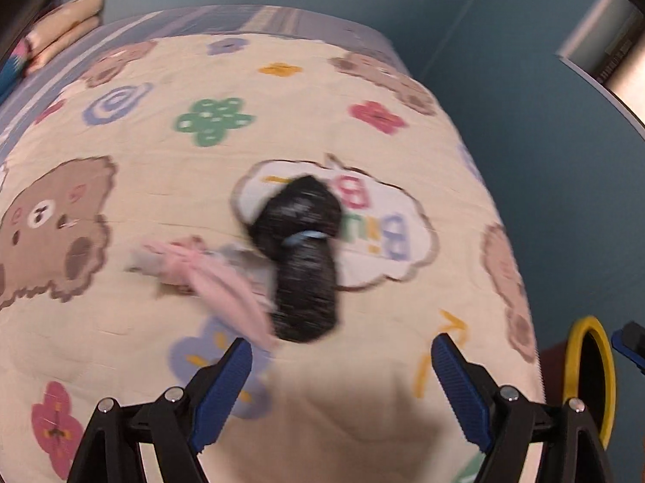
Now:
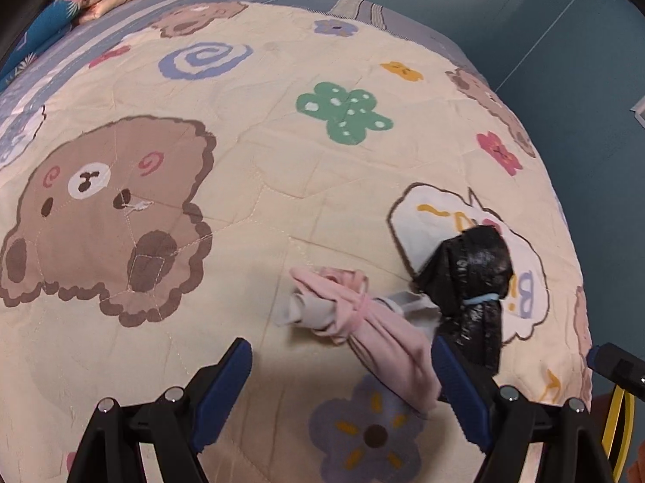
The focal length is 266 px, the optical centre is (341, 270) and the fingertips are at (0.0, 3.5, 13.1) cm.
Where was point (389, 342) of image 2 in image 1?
[212, 282]
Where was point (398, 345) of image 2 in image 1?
[219, 284]
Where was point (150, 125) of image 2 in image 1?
[77, 165]
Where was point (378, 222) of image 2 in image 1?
[223, 198]
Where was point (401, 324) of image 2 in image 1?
[222, 268]
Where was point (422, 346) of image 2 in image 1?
[239, 283]
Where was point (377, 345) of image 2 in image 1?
[203, 286]
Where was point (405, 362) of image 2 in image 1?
[228, 299]
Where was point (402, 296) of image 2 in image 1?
[228, 249]
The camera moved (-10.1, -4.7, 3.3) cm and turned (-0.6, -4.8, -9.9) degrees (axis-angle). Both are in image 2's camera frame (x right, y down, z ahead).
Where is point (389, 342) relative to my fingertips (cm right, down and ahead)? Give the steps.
In image 1: (212, 282)
Lens distortion: too large to triangulate
Depth by eye ≈ 14.1 cm
Right of the camera ≈ 2.6 cm
Down from the camera ≈ 4.0 cm
From the fingertips = (right, down, depth) - fingertips = (2.6, 4.0, 14.1) - (0.0, 3.5, 13.1) = (2.6, 0.5, 1.0) cm
Between the fingers? maybe
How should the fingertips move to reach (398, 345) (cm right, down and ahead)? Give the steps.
In image 1: (219, 284)
Lens distortion: too large to triangulate
Depth by eye ≈ 14.2 cm
Right of the camera ≈ 3.2 cm
Down from the camera ≈ 4.2 cm
From the fingertips = (right, down, depth) - fingertips = (3.2, 4.2, 14.2) - (0.0, 3.5, 13.1) = (3.2, 0.7, 1.1) cm
Between the fingers? maybe
